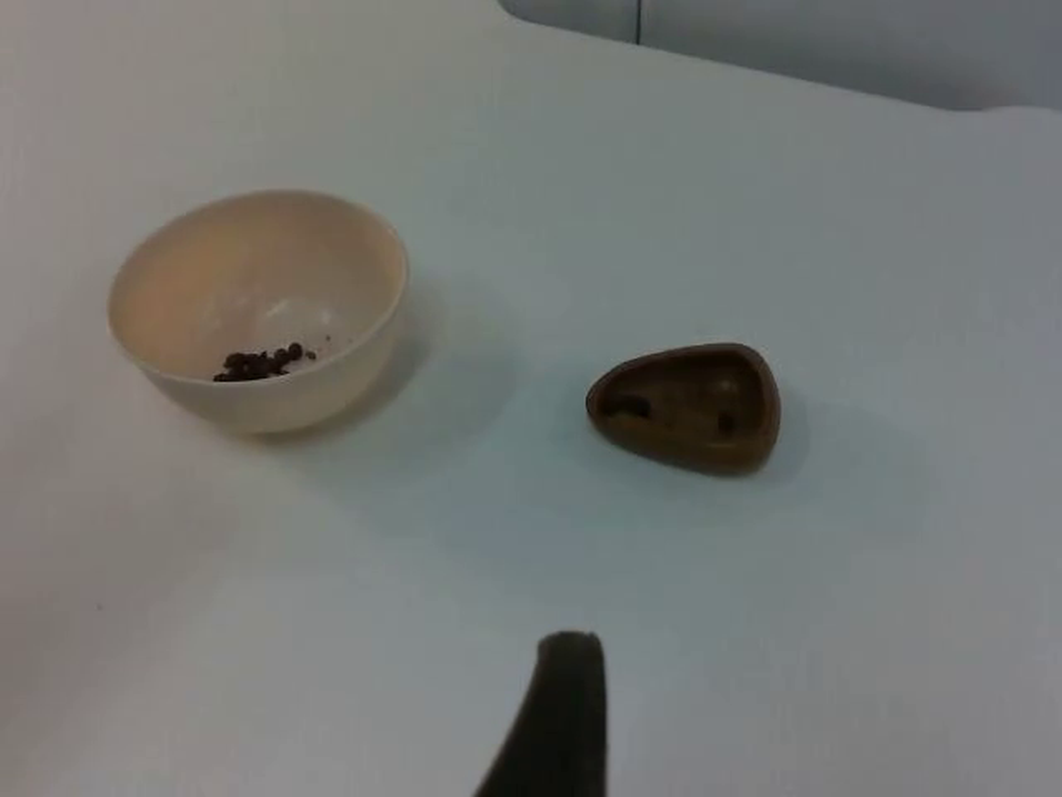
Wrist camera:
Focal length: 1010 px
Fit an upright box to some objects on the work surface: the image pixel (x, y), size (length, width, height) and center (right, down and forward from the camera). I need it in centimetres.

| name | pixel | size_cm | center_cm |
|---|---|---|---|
| brown wooden bowl | [711, 407] | [9.2, 6.9, 2.4] | [7.6, 0.6, 50.5] |

